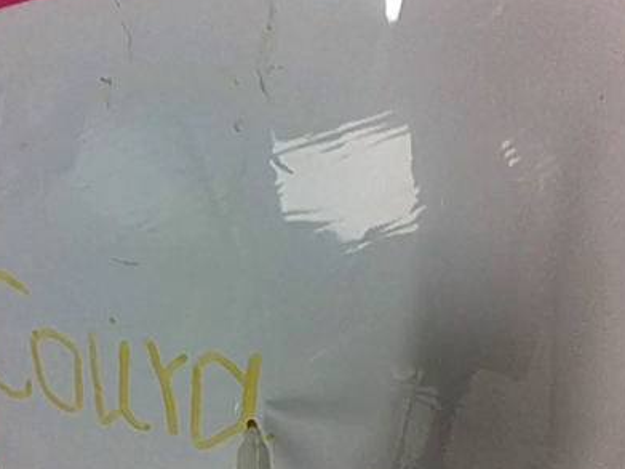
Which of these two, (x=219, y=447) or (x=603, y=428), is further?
(x=219, y=447)

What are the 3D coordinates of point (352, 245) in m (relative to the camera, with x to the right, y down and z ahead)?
(0.010, 0.003, 0.136)

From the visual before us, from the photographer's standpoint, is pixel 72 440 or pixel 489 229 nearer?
pixel 489 229

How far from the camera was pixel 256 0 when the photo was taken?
12.6 cm

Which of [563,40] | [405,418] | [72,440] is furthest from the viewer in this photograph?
[72,440]

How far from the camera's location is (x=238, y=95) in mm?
133

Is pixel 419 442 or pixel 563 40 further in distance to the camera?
pixel 419 442

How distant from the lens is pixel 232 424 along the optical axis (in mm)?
157

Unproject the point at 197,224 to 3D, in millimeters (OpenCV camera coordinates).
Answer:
(-30, -3, 144)

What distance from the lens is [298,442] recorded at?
0.501ft

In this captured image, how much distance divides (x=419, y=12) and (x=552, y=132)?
40 millimetres

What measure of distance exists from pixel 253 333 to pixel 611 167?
0.333 feet

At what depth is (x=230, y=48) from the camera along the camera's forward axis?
13.0 cm

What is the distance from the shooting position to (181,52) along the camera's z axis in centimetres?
13.3

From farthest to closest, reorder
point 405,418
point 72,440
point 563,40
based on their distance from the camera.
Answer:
point 72,440, point 405,418, point 563,40

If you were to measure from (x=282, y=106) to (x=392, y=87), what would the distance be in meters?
0.03

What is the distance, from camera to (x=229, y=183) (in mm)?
139

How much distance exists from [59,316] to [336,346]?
3.53 inches

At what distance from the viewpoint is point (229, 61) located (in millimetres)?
131

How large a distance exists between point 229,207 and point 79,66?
6.0 cm

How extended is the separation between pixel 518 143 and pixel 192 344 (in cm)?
10.3

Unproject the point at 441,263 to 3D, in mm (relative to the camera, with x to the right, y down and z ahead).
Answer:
(31, 7, 131)

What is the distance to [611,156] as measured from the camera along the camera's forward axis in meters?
0.12
